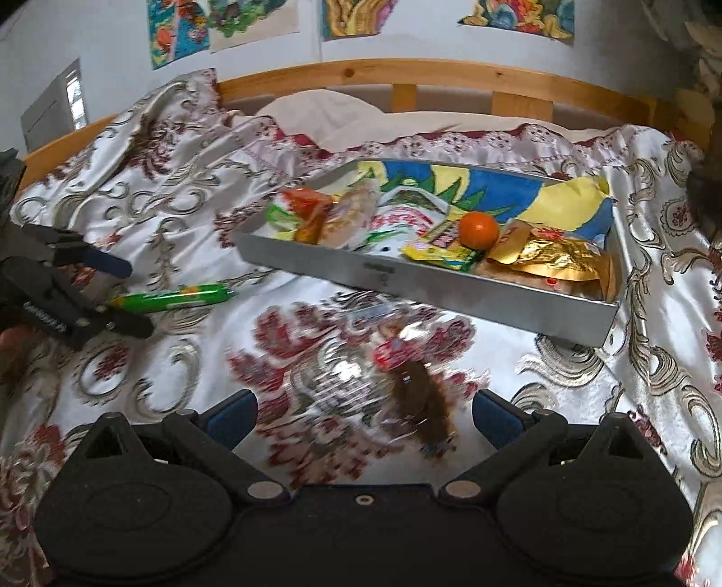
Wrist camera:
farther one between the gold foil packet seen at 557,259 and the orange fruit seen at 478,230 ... The orange fruit.
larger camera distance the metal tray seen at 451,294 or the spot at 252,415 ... The metal tray seen at 451,294.
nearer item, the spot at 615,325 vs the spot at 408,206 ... The spot at 615,325.
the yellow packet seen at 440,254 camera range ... 253 mm.
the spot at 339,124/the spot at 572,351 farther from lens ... The spot at 339,124.
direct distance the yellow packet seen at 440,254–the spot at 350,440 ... 152 mm.
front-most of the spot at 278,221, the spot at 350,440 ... The spot at 350,440.
